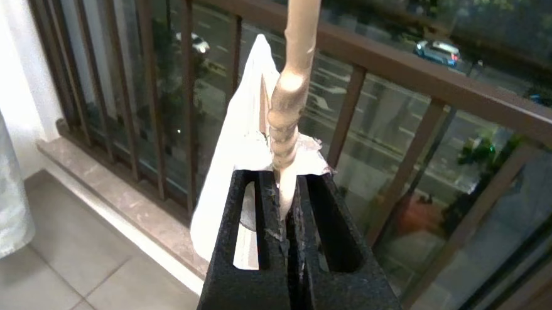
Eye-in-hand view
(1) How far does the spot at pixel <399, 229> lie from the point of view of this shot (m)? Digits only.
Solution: 0.82
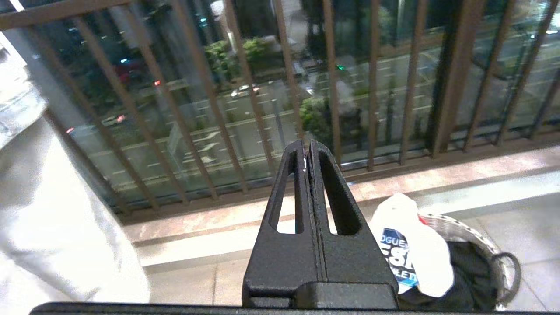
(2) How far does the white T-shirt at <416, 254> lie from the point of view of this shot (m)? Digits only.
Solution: 0.76
